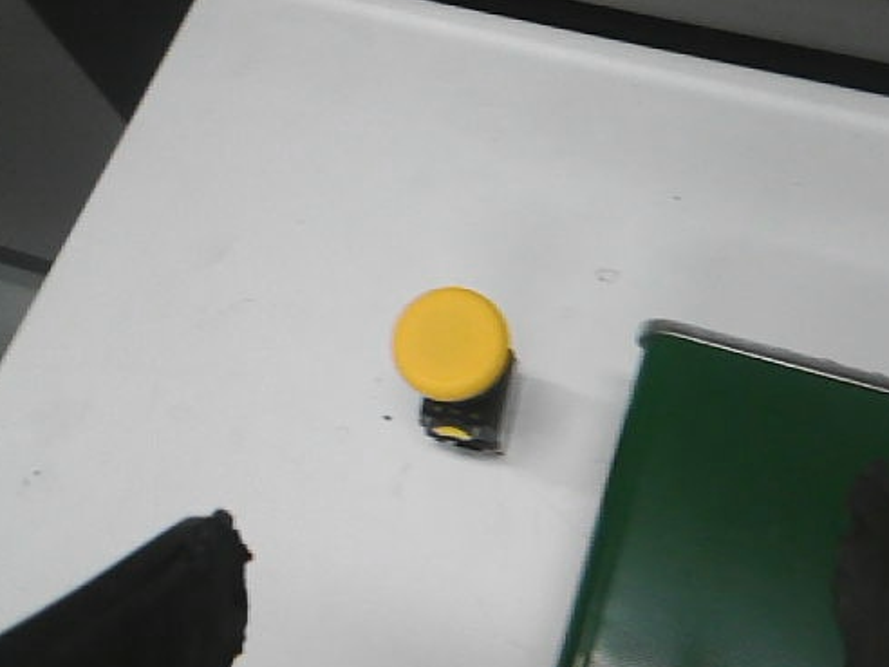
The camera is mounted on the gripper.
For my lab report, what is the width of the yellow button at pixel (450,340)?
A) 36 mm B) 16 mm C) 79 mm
A
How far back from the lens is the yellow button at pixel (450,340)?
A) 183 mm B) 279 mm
B
